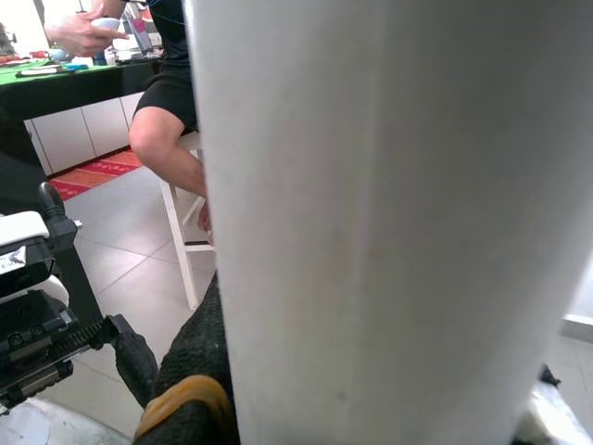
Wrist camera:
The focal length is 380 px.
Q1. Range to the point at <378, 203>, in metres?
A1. around 0.045 metres

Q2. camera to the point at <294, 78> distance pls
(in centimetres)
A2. around 4.4 centimetres

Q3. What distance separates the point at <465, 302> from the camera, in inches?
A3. around 2.0 inches

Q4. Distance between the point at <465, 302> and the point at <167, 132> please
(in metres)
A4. around 0.912 metres

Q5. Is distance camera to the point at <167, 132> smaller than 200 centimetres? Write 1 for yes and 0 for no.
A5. 1

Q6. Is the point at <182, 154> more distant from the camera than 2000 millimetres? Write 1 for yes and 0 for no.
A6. 0

